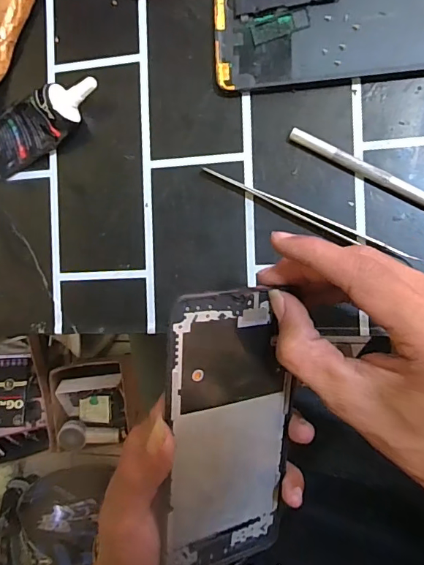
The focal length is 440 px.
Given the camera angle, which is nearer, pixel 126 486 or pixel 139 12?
pixel 126 486

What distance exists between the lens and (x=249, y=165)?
0.29m

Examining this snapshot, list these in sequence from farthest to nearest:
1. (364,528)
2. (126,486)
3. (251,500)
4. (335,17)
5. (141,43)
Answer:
(364,528)
(141,43)
(335,17)
(251,500)
(126,486)

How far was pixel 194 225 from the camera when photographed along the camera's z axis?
0.989 feet

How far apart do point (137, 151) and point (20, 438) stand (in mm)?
978

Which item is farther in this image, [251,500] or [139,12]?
[139,12]

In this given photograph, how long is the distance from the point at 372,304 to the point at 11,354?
1056 mm

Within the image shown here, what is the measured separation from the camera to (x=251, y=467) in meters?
0.25

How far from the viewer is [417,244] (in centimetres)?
27.4

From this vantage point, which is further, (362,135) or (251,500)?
(362,135)

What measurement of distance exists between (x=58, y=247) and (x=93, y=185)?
51mm

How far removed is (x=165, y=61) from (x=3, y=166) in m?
0.14

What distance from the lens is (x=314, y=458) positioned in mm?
361

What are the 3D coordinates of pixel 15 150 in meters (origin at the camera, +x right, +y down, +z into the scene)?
(-0.142, -0.095, 0.317)

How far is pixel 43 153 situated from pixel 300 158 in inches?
7.15

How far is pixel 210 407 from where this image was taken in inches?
8.62

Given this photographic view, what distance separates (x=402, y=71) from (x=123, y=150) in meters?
0.19

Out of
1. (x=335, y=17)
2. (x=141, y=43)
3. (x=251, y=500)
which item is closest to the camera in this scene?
(x=251, y=500)

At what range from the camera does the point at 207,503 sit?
0.24m

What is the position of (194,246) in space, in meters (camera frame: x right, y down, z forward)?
(-0.012, -0.025, 0.303)

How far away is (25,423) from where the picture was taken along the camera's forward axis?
1.04m

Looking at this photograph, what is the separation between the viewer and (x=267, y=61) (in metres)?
0.29

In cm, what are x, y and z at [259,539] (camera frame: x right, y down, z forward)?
(2.8, 15.1, 26.2)
